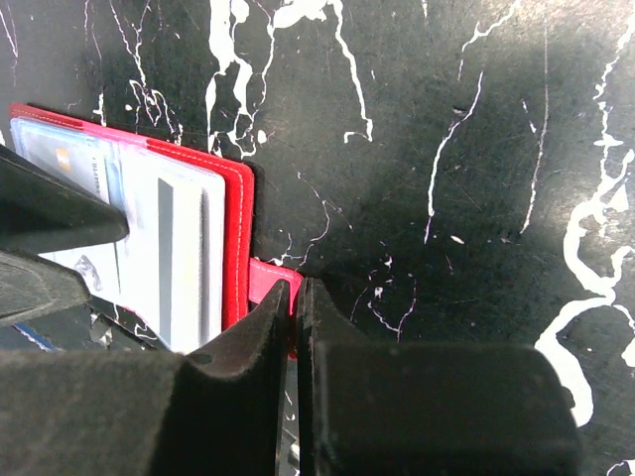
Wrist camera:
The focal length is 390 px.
> Camera-to-spot at pixel [259, 450] range? Use centimetres.
6.8 centimeters
> Find the depth of the spot at pixel [134, 249]. Use centimetres.
19.4 centimeters
> Of the spot at pixel [300, 245] and the spot at pixel [113, 206], which lies nearer to the camera?
The spot at pixel [300, 245]
> which one closer to camera, the spot at pixel [608, 273] or the spot at pixel [7, 251]?
The spot at pixel [608, 273]
> Give an estimate of the distance between the spot at pixel [608, 273] and the spot at pixel [113, 206]. Use centimetres.
20.3 centimeters
